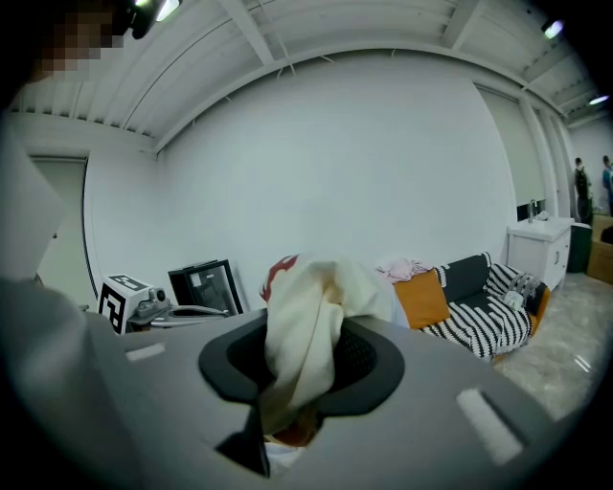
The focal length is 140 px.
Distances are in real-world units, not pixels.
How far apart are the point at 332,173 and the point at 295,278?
1.06m

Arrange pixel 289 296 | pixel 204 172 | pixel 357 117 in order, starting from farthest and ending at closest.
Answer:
pixel 204 172 → pixel 357 117 → pixel 289 296

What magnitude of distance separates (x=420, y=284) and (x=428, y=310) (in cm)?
17.4

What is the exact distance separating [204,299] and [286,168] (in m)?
1.25

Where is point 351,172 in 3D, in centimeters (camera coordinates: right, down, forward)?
(31.5, -50.7, 95.7)

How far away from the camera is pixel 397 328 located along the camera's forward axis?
0.223 feet

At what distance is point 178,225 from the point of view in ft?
4.61

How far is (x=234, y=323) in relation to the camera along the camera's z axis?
0.241 feet

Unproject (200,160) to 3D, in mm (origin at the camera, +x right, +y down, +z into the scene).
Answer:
(-1145, -896, 1230)

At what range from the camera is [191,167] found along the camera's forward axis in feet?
4.17

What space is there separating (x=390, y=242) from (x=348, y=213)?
1.211 ft

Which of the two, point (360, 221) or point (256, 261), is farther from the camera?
point (256, 261)

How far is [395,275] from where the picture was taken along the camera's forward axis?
882mm

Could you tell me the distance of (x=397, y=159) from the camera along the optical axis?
33.87 inches

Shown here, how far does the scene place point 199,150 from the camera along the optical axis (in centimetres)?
122.2

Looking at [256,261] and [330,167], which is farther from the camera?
[256,261]

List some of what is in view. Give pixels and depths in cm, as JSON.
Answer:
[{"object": "white wall", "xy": [364, 172], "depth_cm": 93.5}, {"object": "cloth", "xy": [307, 315], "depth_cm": 8.1}]

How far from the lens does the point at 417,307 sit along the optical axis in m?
0.72
